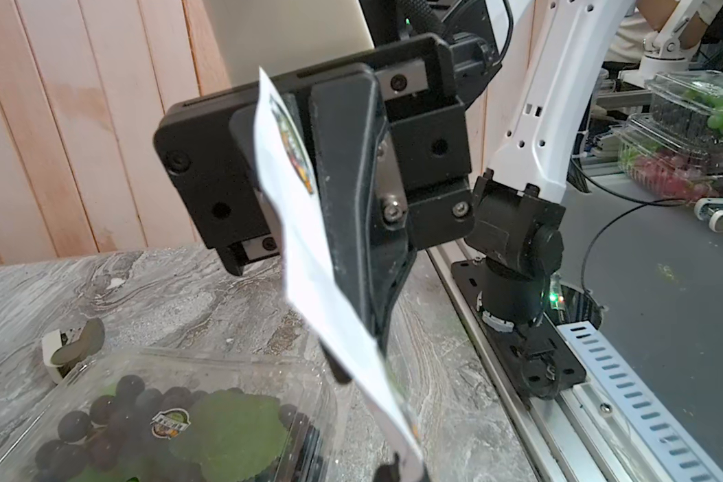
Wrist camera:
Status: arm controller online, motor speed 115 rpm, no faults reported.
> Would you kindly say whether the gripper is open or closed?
Closed on a thin white sheet
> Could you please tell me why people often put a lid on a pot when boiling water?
A lid traps heat, so the water boils faster and uses less energy.
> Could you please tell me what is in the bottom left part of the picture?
It is a clear plastic container of dark grapes with a green leaf.
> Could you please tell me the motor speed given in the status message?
115 rpm
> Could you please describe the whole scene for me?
A black robot gripper holds a thin white sheet or label above a grey marbled work surface, with a white and black robot arm mounted on a metal rail beside it. A clear plastic container of dark fruit with a green leaf sits at the lower left, and more clear containers of fruit are visible at the upper right. Pale wooden panelling covers the wall behind.
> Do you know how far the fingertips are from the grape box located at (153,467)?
10.1 inches
